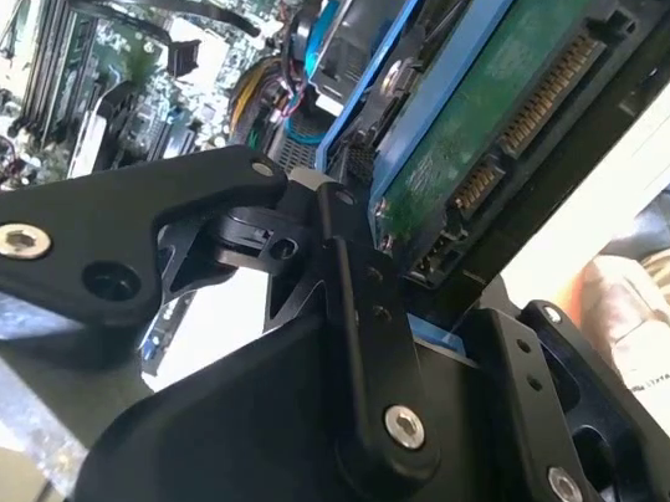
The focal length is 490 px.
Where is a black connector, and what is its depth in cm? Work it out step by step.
Location: (183, 54)
Endpoints: (182, 76), (184, 42)
Size in pixels = sqrt((184 - 182)**2 + (76 - 42)**2) = 34 px
Real size ~ 1.5 cm
Distance from the camera = focal length * real size / size in pixels = 490 * 1.5 / 34 = 21.6 cm
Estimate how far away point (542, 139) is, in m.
0.089
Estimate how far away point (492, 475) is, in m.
0.073
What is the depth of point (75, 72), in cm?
39.1
